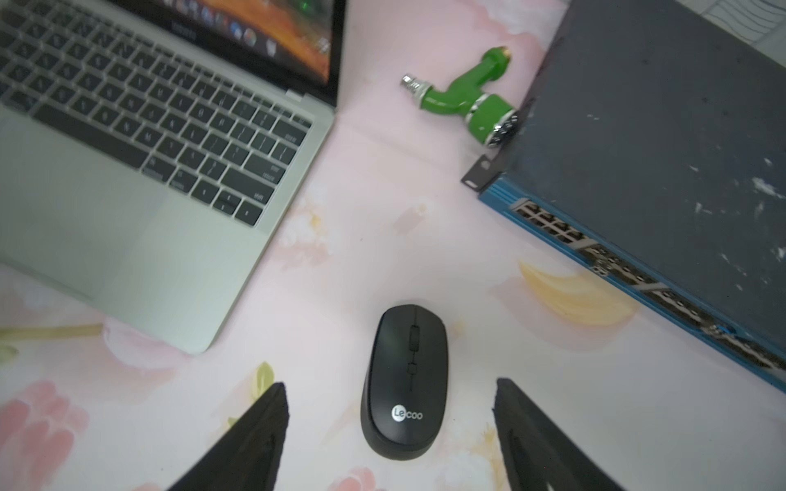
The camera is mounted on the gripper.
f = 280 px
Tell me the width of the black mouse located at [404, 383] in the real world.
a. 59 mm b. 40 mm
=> a
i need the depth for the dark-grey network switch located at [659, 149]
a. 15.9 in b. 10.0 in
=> b
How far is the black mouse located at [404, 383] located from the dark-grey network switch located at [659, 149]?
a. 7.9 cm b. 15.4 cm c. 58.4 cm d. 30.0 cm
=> d
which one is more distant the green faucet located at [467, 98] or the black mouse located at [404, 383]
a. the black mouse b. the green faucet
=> b
